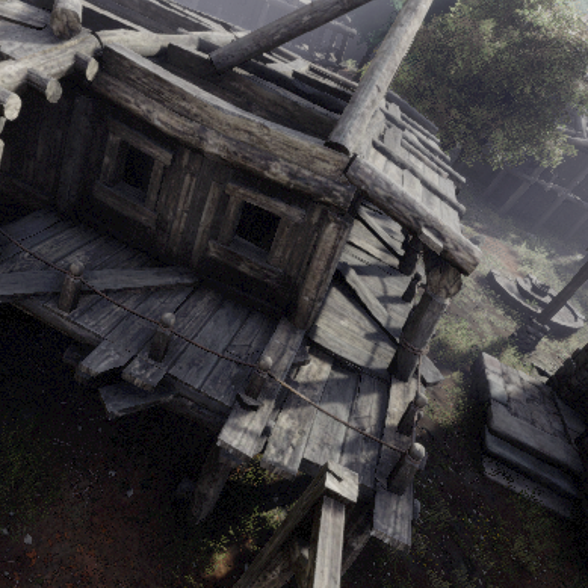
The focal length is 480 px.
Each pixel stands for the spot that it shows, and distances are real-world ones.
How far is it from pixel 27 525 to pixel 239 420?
376cm

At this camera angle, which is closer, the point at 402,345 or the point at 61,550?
the point at 61,550

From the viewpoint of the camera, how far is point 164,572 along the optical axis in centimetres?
746

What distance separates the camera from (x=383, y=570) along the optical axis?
9.20 metres

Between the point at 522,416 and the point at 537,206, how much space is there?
23.2 metres

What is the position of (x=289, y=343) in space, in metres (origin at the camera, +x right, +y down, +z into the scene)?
(-0.12, 0.82, 8.20)

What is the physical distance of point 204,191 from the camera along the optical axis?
800cm

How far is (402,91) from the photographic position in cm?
2274

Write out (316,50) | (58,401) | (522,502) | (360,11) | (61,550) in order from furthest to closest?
(360,11) → (316,50) → (522,502) → (58,401) → (61,550)

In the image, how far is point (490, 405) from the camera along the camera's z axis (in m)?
13.8

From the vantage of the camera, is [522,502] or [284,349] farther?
[522,502]

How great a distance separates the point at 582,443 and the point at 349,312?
804cm

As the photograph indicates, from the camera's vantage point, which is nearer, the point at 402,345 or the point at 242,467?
the point at 402,345

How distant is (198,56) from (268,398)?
688cm

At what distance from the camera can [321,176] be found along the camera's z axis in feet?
24.5

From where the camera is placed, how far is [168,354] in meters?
7.02

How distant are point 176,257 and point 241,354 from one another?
7.47ft

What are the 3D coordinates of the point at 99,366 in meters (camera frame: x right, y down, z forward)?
(-2.67, 0.98, 6.34)

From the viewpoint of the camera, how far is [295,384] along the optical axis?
777cm

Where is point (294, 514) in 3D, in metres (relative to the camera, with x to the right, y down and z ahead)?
(-0.03, 2.00, 4.51)

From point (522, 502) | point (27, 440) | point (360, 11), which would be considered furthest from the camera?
point (360, 11)

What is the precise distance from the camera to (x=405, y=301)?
1161cm

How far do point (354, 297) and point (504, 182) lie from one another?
2895 cm
